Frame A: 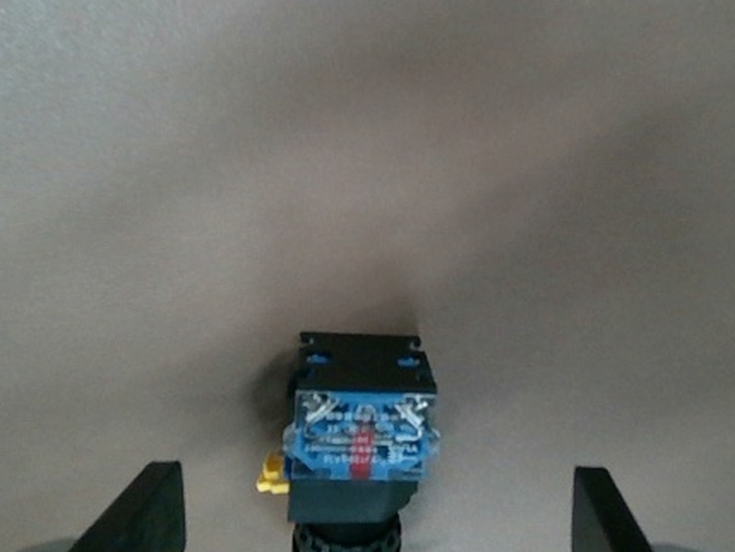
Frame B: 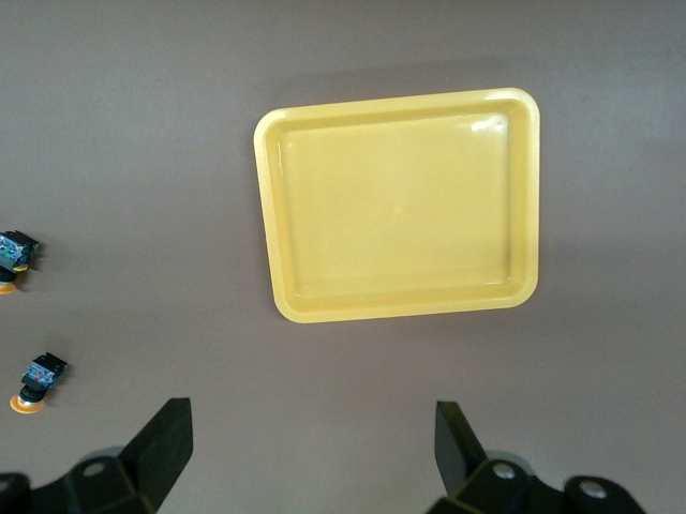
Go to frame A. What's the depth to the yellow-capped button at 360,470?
The depth is 15.4 cm.
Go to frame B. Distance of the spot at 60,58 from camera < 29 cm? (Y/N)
N
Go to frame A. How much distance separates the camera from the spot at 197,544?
Maybe 19.9 cm.
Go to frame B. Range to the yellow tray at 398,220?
Roughly 52.9 cm.
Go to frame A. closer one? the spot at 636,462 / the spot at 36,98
It's the spot at 36,98.
